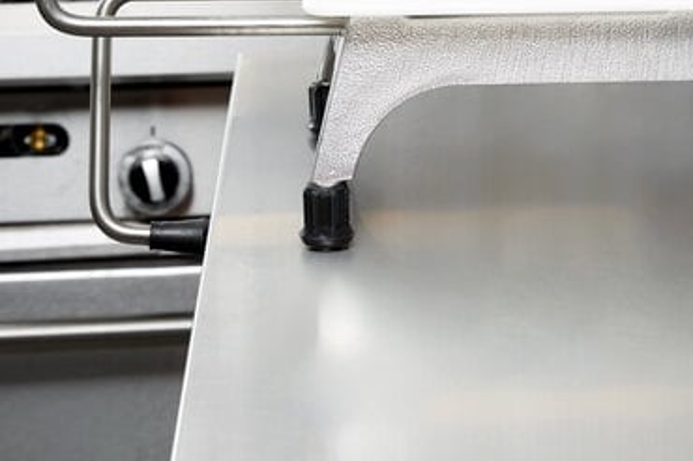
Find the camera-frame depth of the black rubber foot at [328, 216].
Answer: 98.8 centimeters
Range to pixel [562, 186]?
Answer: 107.1 centimeters
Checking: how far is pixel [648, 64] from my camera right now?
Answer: 100.6 centimeters
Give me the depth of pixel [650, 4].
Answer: 100.0 centimeters
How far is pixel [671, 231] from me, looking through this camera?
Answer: 101.5 centimeters
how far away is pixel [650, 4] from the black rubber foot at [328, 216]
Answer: 14.0 centimeters
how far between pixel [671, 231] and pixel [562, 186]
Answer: 7.0 centimeters
